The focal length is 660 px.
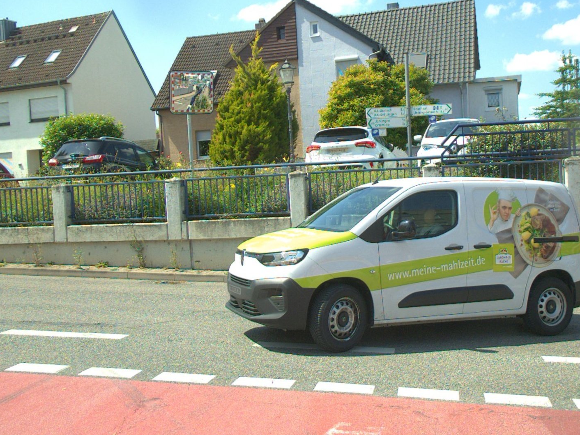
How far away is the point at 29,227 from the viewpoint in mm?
14346

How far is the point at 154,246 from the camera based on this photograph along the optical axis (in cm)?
1364

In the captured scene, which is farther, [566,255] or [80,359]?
[566,255]

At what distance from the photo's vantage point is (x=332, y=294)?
22.6 feet

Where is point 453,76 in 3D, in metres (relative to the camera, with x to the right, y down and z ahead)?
(7.79, -6.40, 31.11)

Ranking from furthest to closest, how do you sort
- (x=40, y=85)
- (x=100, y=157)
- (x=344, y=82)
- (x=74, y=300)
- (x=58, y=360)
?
(x=40, y=85) → (x=344, y=82) → (x=100, y=157) → (x=74, y=300) → (x=58, y=360)

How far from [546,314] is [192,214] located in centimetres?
794

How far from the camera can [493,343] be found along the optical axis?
24.0 ft

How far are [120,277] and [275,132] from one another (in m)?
17.1

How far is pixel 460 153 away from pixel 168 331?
6.76 metres

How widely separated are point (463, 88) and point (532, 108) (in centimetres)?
2560

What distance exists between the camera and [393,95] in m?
27.3

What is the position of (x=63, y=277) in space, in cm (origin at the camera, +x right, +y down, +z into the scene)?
(-456, 114, 1364)

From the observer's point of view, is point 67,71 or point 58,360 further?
point 67,71

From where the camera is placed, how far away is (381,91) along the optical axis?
26.5m

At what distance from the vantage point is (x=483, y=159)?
39.4 ft

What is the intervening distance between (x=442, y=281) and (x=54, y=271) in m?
9.16

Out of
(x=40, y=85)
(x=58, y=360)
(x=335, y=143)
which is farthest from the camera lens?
(x=40, y=85)

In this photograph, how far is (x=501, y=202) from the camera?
7623 millimetres

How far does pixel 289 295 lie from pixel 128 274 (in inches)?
281

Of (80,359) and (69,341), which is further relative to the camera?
(69,341)

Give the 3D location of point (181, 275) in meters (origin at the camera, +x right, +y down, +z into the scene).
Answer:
(-2.10, 1.07, 13.01)

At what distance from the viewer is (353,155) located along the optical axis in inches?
597
